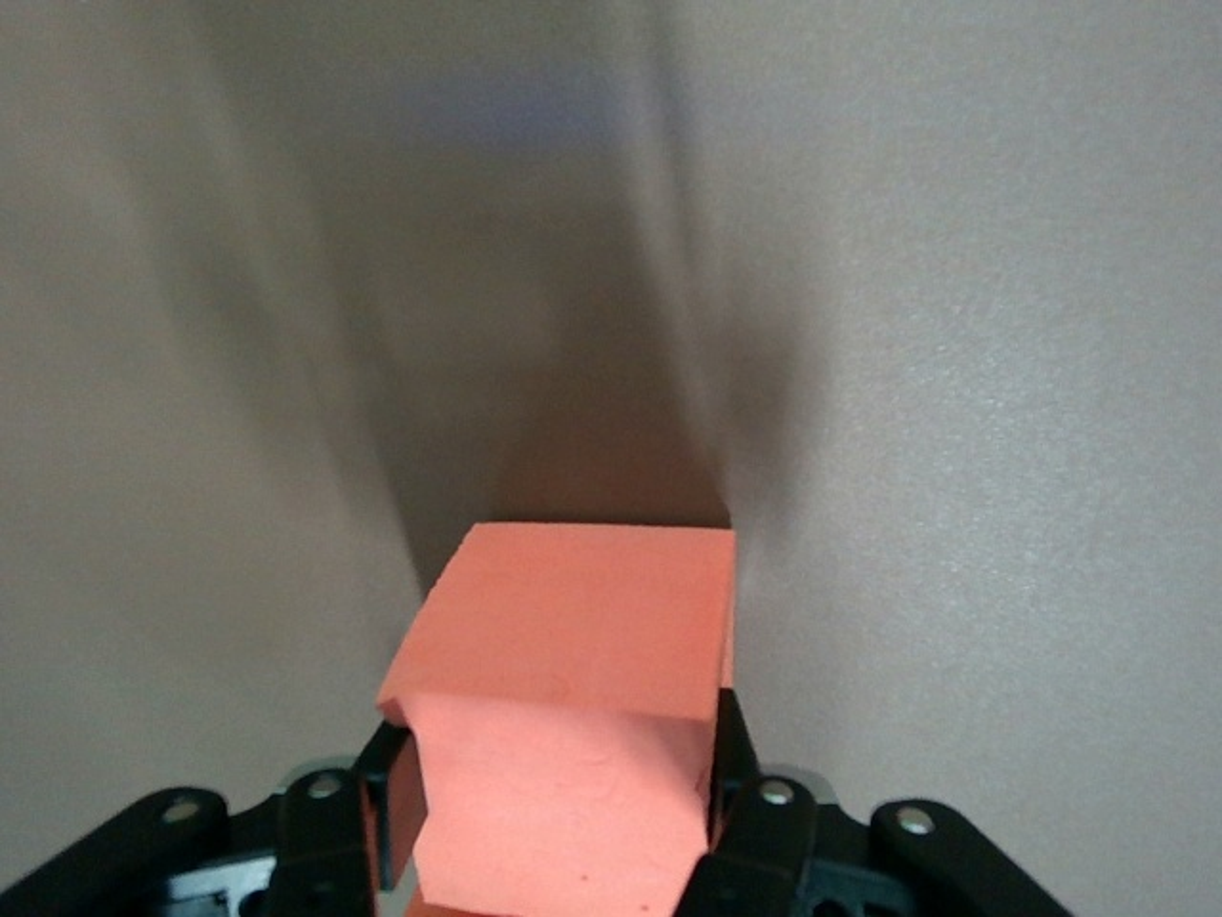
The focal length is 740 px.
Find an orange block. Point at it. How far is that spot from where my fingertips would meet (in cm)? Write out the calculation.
Where the fingertips would meet: pixel (570, 746), depth ≈ 16.4 cm
Orange block: pixel (562, 663), depth ≈ 13.0 cm
Ahead = object depth - fingertip depth = 13.0 - 16.4 = -3.4 cm
Right of the fingertips ≈ 0.1 cm
Down from the fingertips ≈ -2.8 cm
Distance = √(ahead² + right² + down²) = √((-3.4)² + 0.1² + (-2.8)²) = 4.4 cm
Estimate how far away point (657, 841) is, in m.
0.131
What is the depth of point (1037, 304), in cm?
13.8
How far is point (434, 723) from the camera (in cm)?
12.9
